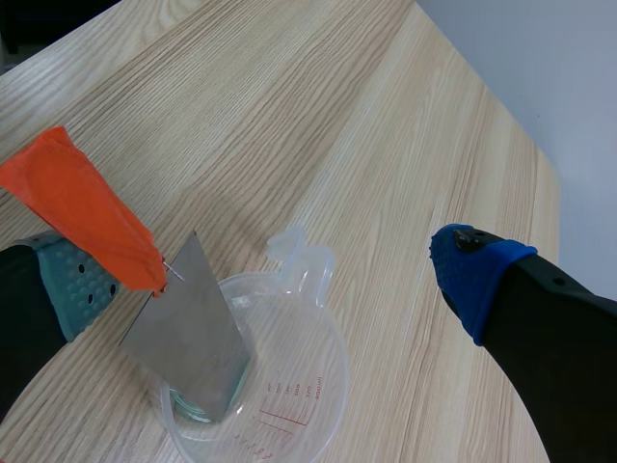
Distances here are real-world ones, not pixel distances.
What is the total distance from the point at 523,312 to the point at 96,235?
0.096m

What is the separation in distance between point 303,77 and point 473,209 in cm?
26.8

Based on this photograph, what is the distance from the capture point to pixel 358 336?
1.040ft

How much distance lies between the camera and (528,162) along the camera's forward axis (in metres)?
0.612

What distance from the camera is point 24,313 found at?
78mm

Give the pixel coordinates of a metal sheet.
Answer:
[193, 328]

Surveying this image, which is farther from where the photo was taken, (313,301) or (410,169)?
(410,169)

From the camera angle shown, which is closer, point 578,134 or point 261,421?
point 261,421

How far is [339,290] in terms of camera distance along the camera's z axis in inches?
12.60

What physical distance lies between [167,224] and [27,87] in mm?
118

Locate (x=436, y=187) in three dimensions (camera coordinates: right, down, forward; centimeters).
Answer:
(14.4, -4.9, 44.4)

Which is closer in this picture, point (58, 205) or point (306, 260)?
point (58, 205)

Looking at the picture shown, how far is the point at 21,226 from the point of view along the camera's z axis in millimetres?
209

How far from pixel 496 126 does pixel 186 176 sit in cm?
50.3

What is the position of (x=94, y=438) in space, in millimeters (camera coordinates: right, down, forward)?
(-117, 112, 199)

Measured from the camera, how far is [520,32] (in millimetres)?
618

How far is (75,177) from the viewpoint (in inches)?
3.47

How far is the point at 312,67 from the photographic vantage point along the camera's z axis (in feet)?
1.264
